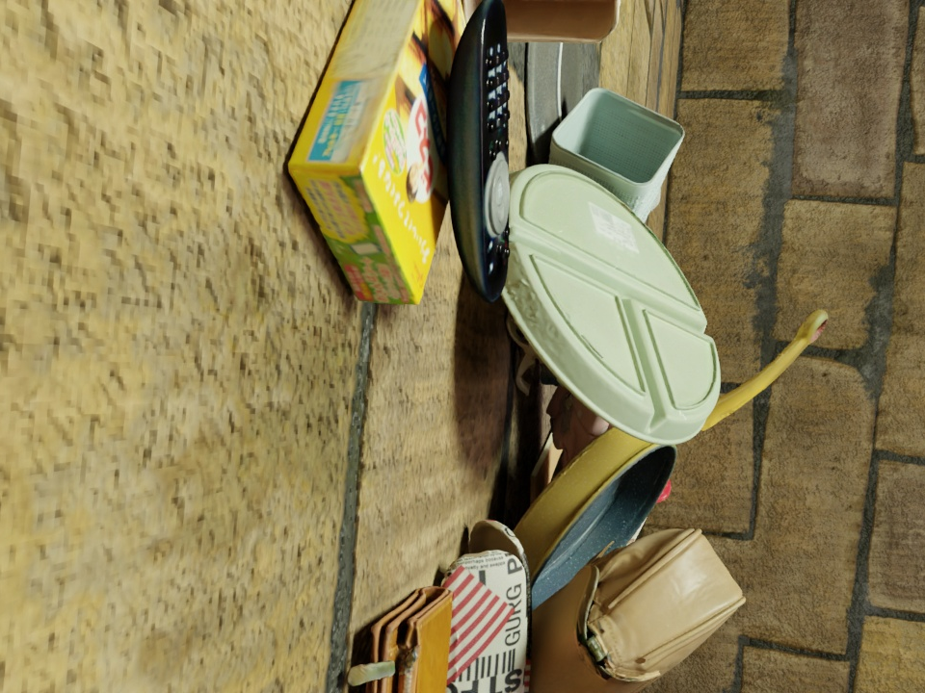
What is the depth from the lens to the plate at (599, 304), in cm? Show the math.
Edge pixels: (515, 173), (692, 438)
Real size across the view ≈ 22.6 cm
Apparent size = √((692 − 515)² + (438 − 173)²) = 319 px
Focal length ≈ 880 px
Distance from the camera = focal length × real size / apparent size = 880 × 22.6 / 319 = 62.3 cm
